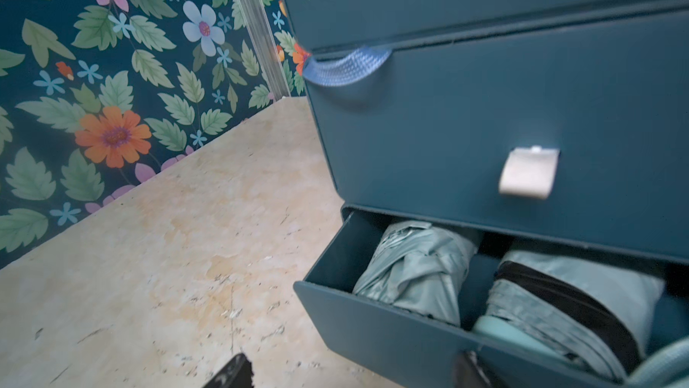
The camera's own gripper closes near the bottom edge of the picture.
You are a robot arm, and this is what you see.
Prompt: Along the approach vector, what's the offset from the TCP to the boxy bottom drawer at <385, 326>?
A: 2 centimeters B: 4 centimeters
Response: A

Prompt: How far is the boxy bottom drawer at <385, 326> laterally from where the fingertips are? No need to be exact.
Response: 2 centimeters to the right.

